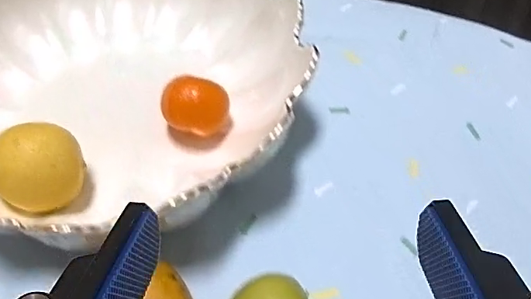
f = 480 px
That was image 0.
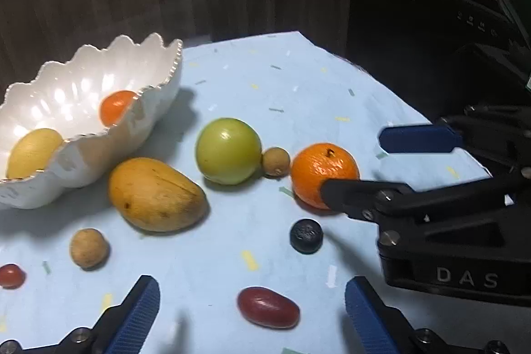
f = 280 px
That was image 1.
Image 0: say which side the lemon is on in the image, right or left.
left

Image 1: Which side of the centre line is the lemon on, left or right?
left

